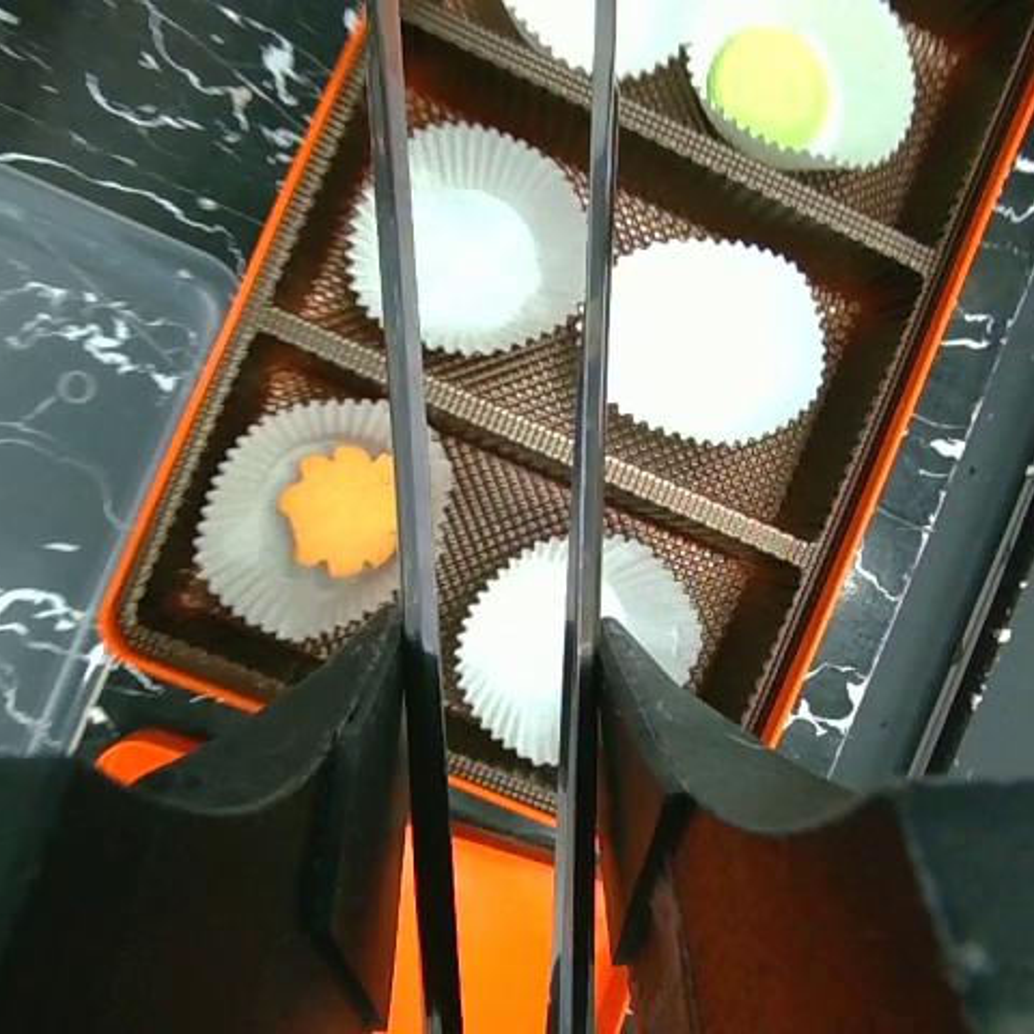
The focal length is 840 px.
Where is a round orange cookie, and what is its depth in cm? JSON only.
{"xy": [337, 507], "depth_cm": 27.7}
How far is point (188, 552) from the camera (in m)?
0.261
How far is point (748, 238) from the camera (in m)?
0.290
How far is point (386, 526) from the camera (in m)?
0.279
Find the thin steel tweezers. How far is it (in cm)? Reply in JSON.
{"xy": [423, 673], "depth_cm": 12.3}
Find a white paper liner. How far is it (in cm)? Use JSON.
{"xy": [500, 220], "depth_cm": 26.8}
